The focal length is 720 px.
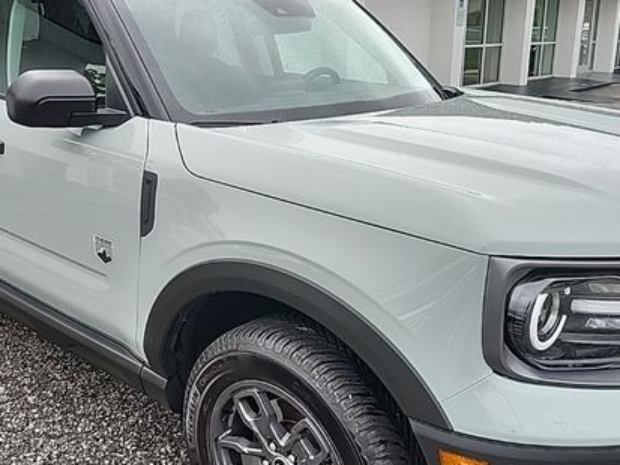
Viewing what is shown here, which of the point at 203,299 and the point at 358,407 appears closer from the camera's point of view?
the point at 358,407

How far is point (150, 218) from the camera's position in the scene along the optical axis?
7.23 feet

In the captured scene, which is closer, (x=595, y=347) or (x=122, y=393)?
(x=595, y=347)

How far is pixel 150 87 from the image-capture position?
2.30 m

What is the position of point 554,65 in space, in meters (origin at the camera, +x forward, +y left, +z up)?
(21.53, -7.36, 5.03)

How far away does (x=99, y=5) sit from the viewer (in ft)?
8.03

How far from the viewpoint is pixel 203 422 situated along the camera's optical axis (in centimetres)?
225

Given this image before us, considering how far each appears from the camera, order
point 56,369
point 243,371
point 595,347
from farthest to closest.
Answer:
1. point 56,369
2. point 243,371
3. point 595,347

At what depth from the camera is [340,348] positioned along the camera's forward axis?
195cm

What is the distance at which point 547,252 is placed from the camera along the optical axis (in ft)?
5.09

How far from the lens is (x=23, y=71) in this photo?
2.89 meters

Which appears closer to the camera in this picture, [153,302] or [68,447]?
[153,302]

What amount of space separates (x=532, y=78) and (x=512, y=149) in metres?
19.4

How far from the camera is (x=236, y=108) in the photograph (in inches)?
93.3

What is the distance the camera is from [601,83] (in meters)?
19.9

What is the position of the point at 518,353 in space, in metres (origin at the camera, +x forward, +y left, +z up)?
(1.59, -0.46, -0.27)

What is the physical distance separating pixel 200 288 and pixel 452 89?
1.83 m

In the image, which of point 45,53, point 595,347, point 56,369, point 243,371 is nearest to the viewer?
point 595,347

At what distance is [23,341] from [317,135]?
234 cm

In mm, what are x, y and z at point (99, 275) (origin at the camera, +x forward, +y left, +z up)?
(2475, 728, -148)

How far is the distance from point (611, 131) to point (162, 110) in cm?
148

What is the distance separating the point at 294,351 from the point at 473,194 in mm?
664

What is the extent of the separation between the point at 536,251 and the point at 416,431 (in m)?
0.51
